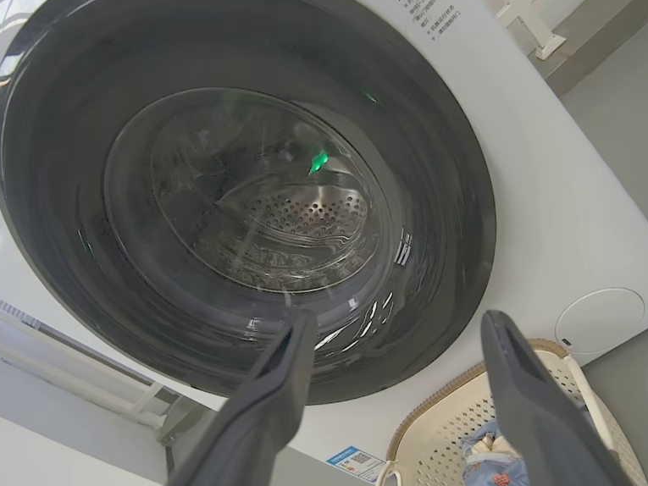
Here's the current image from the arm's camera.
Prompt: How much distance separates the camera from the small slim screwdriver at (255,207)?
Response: I can't find the small slim screwdriver in this picture.

